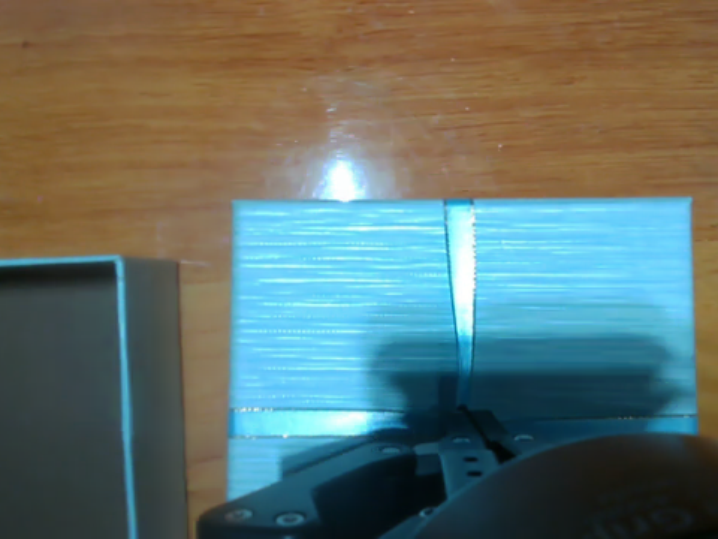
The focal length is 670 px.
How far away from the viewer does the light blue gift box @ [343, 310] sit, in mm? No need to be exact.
166

